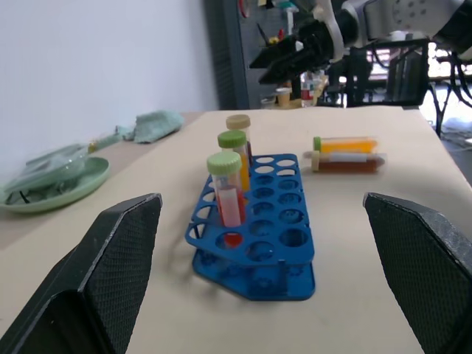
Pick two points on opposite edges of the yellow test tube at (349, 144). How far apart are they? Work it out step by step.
Real size ≈ 11.3 cm
Edge pixels: (313, 144), (376, 145)
Size in pixels = √((376 - 313)² + (145 - 144)²) = 63 px
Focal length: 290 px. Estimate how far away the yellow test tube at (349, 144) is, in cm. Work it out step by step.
Distance = focal length × real size / size in pixels = 290 × 11.3 / 63 = 52.0 cm
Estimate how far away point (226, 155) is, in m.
0.286
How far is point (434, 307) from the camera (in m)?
0.068
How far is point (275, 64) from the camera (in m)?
0.390
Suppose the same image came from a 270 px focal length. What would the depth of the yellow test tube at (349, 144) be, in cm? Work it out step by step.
Distance = focal length × real size / size in pixels = 270 × 11.3 / 63 = 48.4 cm
